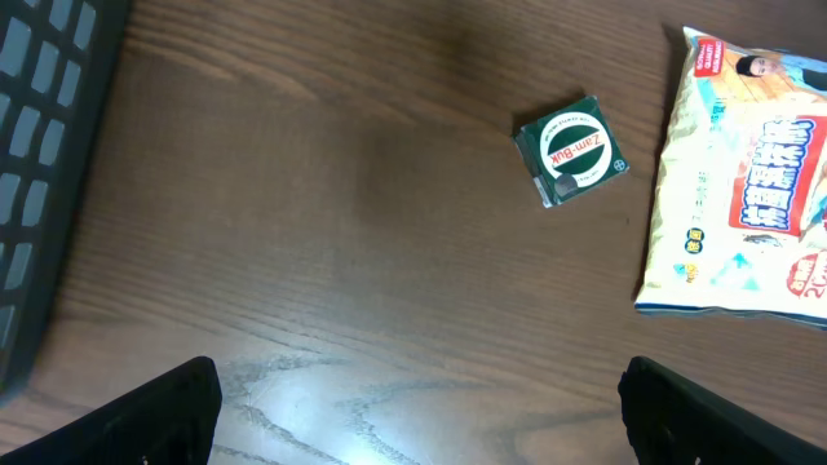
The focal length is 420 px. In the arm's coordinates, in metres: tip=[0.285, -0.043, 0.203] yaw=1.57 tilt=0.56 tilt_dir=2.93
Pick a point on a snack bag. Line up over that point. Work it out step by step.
Snack bag: pixel (737, 258)
Where the gripper would land: (376, 306)
Offset right in the image ≈ 0.270 m
Offset up in the image ≈ 0.036 m
Image right, in the arm's axes = (cos(yaw), sin(yaw)) = (cos(1.57), sin(1.57)) = (0.001, 1.000)
Image up, in the arm's axes = (-sin(yaw), cos(yaw)) = (-1.000, 0.001)
Move = offset right × image right + offset up × image up = 0.270 × (0.001, 1.000) + 0.036 × (-1.000, 0.001) = (-0.036, 0.270) m
Goal = tip + move = (0.285, -0.043) + (-0.036, 0.270) = (0.249, 0.227) m
Length of the move = √((-0.036)² + 0.270²) = 0.272 m
Lined up before moving (within 0.02 m)? 0.272 ≥ 0.02, so no
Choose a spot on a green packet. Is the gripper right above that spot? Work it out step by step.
Green packet: pixel (566, 144)
Where the gripper would land: (376, 306)
Offset right in the image ≈ 0.135 m
Offset up in the image ≈ 0.119 m
Image right, in the arm's axes = (cos(yaw), sin(yaw)) = (cos(1.57), sin(1.57)) = (0.001, 1.000)
Image up, in the arm's axes = (-sin(yaw), cos(yaw)) = (-1.000, 0.001)
Move = offset right × image right + offset up × image up = 0.135 × (0.001, 1.000) + 0.119 × (-1.000, 0.001) = (-0.119, 0.135) m
Goal = tip + move = (0.285, -0.043) + (-0.119, 0.135) = (0.166, 0.092) m
Length of the move = √((-0.119)² + 0.135²) = 0.180 m
Lined up (within 0.02 m)? 0.180 ≥ 0.02, so no
